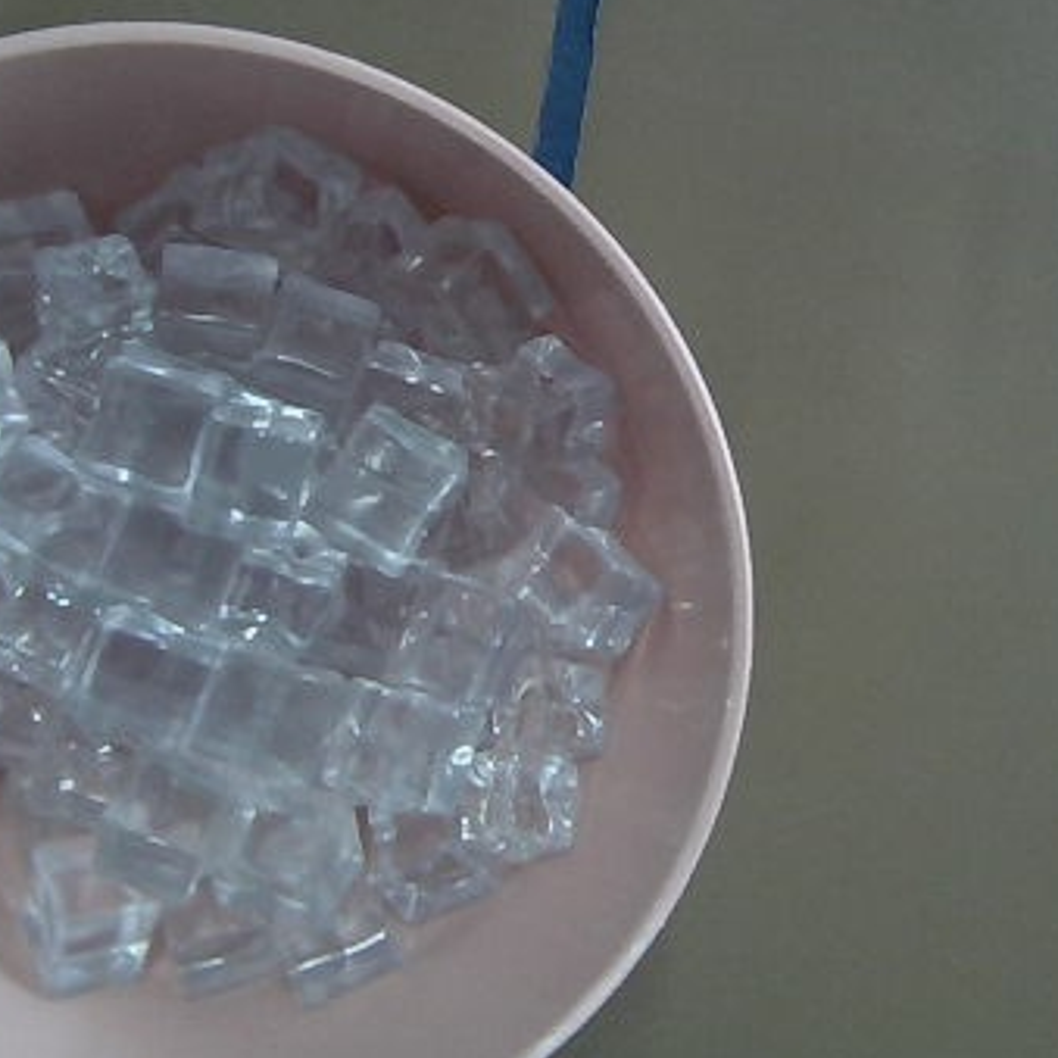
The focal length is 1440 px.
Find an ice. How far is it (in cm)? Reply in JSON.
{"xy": [85, 922], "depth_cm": 29.1}
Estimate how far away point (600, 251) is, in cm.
24.4
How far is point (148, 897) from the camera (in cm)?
29.2
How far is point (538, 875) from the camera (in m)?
0.29
